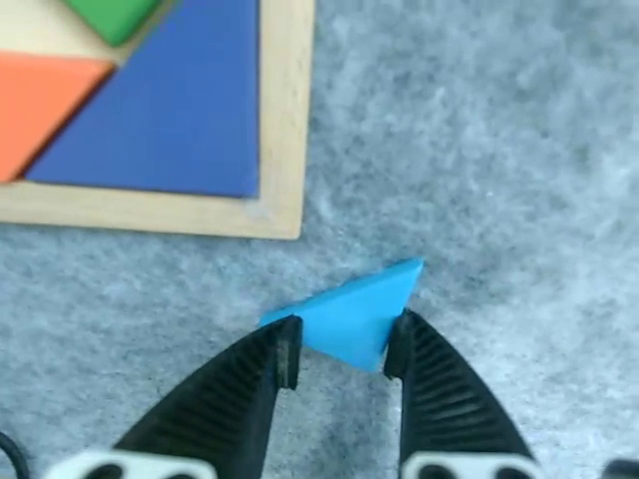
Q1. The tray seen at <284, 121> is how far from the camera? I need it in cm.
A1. 8.5 centimetres.

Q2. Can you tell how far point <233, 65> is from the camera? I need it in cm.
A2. 8.1 centimetres.

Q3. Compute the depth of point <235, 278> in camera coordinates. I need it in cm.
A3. 11.5 centimetres.

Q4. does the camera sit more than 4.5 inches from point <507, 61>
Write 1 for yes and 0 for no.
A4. 0

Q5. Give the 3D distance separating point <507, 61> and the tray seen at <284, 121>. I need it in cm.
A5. 4.5 centimetres.

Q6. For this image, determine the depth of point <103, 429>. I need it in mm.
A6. 147 millimetres.

